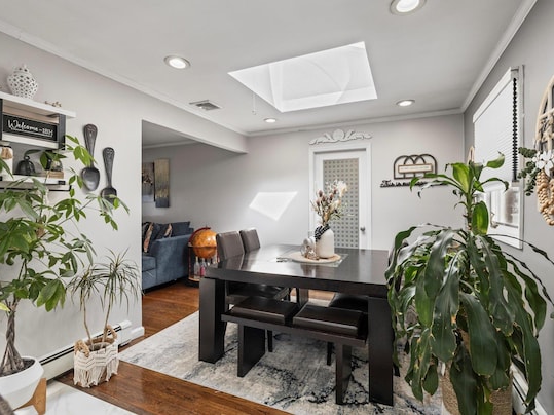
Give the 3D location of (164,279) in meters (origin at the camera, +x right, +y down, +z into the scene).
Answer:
(-1.64, 1.07, 4.35)

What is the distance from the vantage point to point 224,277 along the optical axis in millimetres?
2190

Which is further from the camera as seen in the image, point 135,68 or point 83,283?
point 135,68

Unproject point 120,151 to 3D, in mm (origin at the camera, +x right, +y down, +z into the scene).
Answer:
(-1405, -506, 2686)

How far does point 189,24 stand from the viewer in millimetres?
1888

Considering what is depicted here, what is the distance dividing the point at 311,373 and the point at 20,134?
8.41 ft

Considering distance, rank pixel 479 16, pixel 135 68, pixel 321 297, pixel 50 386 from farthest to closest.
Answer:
pixel 321 297 > pixel 135 68 > pixel 50 386 > pixel 479 16

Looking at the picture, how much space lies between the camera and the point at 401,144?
3749mm

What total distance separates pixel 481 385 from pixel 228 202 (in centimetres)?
430

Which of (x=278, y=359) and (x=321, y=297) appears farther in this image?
(x=321, y=297)

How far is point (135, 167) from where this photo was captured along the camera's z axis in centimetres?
282

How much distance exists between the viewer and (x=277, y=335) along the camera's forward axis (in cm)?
280

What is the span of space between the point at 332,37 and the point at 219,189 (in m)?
3.50

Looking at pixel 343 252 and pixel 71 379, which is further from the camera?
pixel 343 252

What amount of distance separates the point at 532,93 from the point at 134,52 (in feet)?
8.85

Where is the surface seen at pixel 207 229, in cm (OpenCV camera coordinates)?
(-110, 35, 466)

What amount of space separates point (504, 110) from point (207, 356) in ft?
9.40

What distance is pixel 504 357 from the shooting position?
102cm

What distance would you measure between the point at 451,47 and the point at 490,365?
214 cm

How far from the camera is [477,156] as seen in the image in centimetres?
267

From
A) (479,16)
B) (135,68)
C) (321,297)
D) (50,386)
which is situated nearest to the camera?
(479,16)

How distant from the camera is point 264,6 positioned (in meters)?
1.69

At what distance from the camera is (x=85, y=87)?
7.89ft
